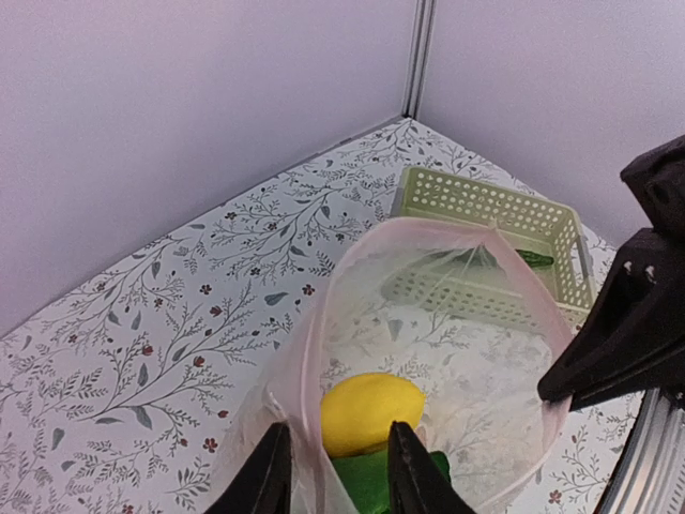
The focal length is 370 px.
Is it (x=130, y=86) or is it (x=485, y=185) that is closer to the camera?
(x=130, y=86)

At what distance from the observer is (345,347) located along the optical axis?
1.415 ft

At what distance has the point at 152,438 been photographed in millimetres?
340

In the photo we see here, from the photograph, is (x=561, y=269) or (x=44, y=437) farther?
(x=561, y=269)

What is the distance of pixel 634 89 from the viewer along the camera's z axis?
455mm

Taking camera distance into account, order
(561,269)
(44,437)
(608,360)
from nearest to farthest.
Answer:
(608,360) → (44,437) → (561,269)

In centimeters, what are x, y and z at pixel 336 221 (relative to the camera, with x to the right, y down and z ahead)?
(-0.4, -4.9, 57.6)

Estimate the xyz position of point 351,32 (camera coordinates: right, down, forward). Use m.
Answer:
(0.023, -0.404, 0.589)

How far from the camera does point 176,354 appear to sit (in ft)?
1.352

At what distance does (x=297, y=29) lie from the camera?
0.507 meters

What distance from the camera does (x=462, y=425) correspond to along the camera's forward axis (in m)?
0.367

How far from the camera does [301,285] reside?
49.1 centimetres

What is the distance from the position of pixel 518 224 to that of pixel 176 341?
0.546m

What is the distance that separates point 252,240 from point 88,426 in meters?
0.352

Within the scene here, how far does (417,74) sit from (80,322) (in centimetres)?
83.6

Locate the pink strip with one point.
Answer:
[427, 224]

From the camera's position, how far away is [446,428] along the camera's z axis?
1.200 feet

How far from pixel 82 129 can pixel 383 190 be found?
1.587ft
